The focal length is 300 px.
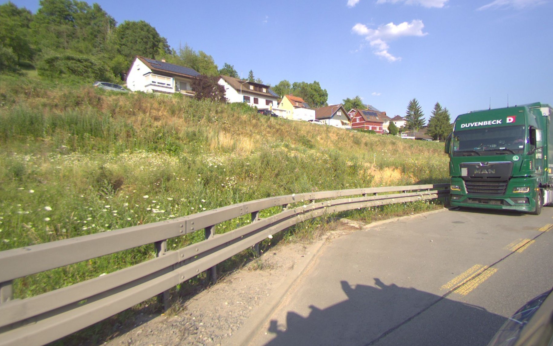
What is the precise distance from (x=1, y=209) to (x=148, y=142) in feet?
47.8

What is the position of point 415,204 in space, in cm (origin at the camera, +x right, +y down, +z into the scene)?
(488, 104, 1062)

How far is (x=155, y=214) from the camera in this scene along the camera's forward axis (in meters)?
6.20

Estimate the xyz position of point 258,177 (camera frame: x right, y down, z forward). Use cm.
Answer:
(-61, 14, 1015)

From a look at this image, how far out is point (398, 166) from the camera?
21931 mm

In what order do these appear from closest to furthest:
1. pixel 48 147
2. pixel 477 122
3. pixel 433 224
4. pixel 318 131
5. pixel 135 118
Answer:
pixel 433 224 < pixel 477 122 < pixel 48 147 < pixel 135 118 < pixel 318 131

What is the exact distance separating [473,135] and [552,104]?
11.5ft

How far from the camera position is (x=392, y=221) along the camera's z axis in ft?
28.6

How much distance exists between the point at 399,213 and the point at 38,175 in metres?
9.95

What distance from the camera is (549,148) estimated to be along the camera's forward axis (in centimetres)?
1130

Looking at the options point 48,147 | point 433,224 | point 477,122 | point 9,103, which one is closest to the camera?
point 433,224

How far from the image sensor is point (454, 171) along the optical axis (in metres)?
11.3

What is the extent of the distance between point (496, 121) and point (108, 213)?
1209 centimetres

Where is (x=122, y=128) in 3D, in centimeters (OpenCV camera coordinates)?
(-939, -260, 1831)

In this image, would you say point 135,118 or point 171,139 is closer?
point 171,139

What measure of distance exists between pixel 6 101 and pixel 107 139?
18.3 ft

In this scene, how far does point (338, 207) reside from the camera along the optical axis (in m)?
7.84

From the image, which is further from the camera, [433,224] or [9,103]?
[9,103]

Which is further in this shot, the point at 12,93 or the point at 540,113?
the point at 12,93

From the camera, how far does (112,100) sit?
21.4 m

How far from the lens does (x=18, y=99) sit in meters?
18.1

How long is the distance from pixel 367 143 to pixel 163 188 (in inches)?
1902

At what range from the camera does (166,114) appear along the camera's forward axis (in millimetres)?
24151
